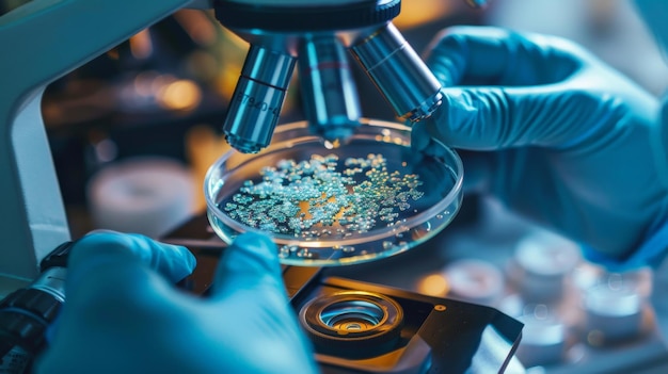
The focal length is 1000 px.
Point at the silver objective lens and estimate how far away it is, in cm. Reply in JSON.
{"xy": [257, 99], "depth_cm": 32.8}
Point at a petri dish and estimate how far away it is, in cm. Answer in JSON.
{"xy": [336, 194], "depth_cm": 37.4}
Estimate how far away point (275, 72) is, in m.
0.33
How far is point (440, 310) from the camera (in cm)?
35.1
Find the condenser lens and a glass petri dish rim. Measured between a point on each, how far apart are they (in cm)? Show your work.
Condenser lens: pixel (352, 323), depth: about 35.2 cm
Glass petri dish rim: pixel (332, 242), depth: about 32.8 cm
Gap in the image plane: about 3.1 cm
Depth gap = 35.2 - 32.8 = 2.4 cm
Straight-line distance = sqrt(gap in the image plane^2 + depth gap^2) = sqrt(3.1^2 + 2.4^2) = 3.9 cm
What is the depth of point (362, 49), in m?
0.33
